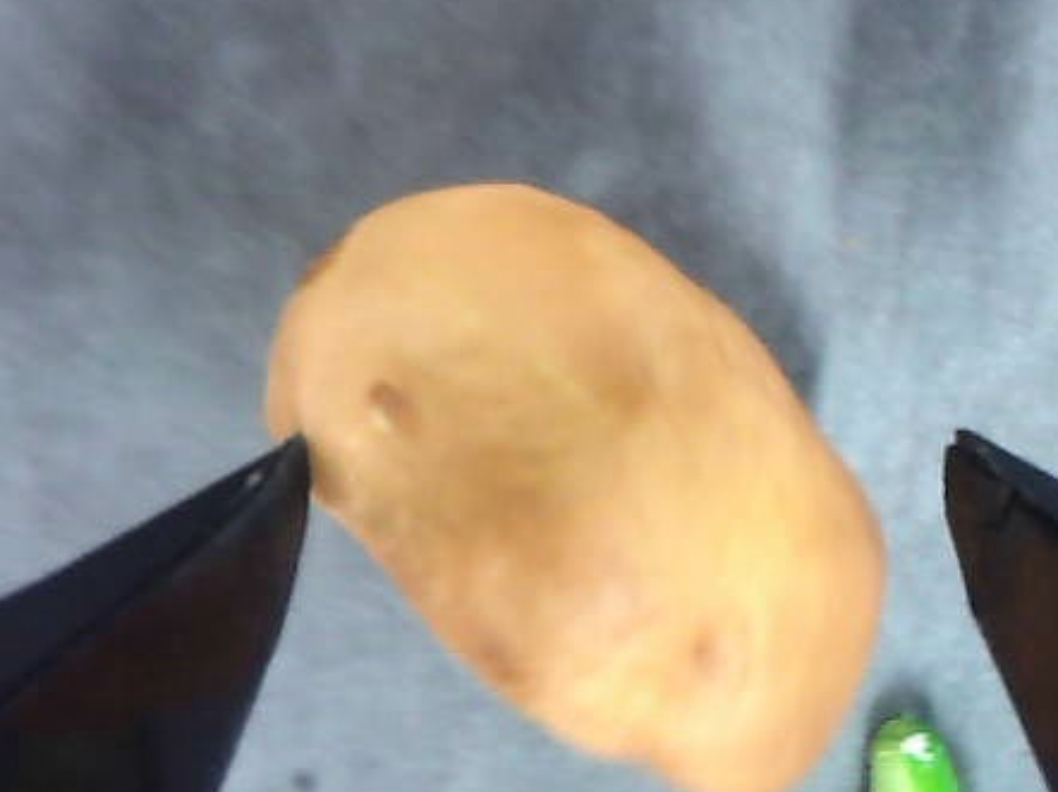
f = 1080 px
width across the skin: 0.056 m
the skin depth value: 0.125 m
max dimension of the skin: 0.097 m
